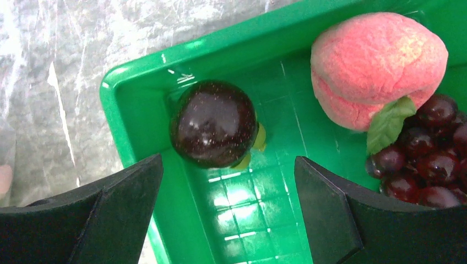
What forward advance puts the fingertips level with the small dark round fruit at (436,112)? No need to be exact. Reply in plain English. Answer: Something like 2 cm.
Where is the green leaf at (386,125) left-right relative to the gripper fingers, and how far? No need to be exact. Reply in plain English. Answer: Best guess: 9 cm right.
Current distance from fingertips to the green tray at (227,220)? No need to be exact. Reply in plain English. Answer: I'd put it at 9 cm.
